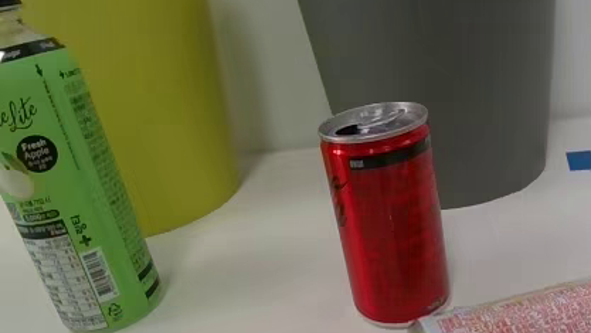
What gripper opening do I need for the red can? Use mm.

50mm

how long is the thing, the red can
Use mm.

112mm

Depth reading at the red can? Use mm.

250mm

